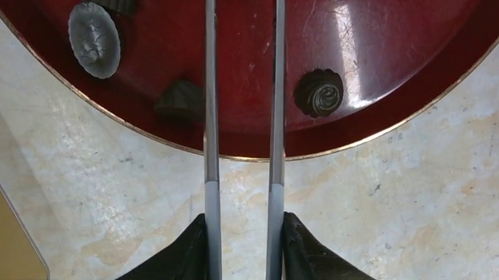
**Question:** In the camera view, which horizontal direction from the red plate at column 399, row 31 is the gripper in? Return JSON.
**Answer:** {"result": "left"}

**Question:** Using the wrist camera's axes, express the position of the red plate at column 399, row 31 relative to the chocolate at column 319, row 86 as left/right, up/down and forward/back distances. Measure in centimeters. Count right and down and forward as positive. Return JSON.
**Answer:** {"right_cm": 5.0, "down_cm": -3.5, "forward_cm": 0.8}

